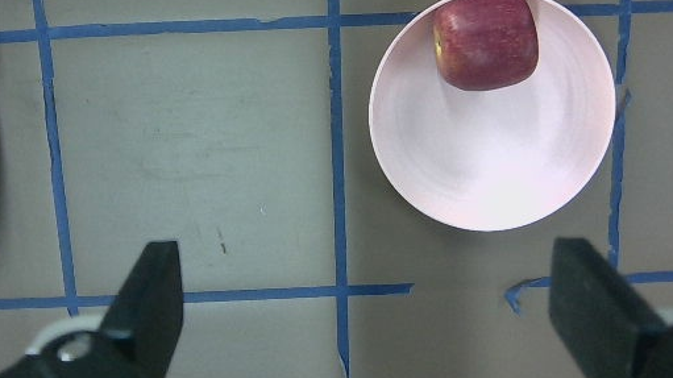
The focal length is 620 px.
| the bowl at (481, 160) lateral side relative to the gripper | right |
| the apple lateral side relative to the gripper | right |
| axial distance tip to the apple | 29 centimetres |
| tool tip to the bowl along axis | 36 centimetres |
| wrist frame vert delta from the tool axis to the apple | 3 centimetres up |
